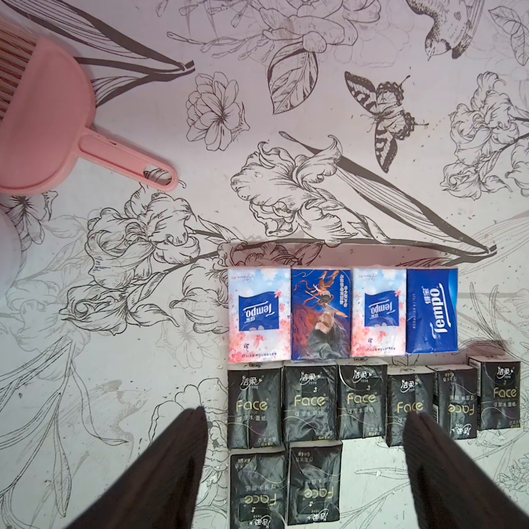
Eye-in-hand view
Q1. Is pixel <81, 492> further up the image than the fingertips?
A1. no

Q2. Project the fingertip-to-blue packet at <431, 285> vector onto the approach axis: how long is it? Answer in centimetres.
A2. 17

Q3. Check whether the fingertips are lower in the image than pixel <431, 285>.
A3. yes

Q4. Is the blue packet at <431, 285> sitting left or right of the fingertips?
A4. right

